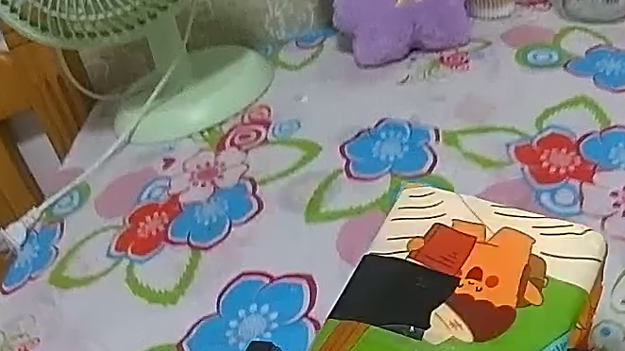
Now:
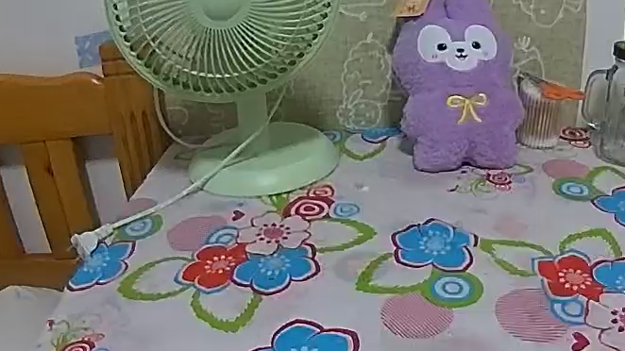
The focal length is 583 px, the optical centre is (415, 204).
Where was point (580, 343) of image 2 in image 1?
hidden
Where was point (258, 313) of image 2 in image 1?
[198, 274]
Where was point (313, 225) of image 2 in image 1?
[251, 154]
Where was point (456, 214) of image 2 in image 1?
[410, 108]
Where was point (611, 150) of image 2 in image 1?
[575, 8]
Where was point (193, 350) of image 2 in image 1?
[131, 336]
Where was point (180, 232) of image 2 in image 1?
[109, 197]
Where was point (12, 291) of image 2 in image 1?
out of view
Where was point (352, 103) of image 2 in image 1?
[280, 9]
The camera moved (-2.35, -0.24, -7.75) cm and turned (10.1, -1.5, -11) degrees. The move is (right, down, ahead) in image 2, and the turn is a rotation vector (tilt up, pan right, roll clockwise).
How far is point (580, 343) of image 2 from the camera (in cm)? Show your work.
In image 1: hidden, so can't triangulate
Depth ≈ 40.1 cm
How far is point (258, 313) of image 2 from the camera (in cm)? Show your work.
In image 1: (198, 274)
Lens distortion: too large to triangulate
Depth ≈ 42.8 cm
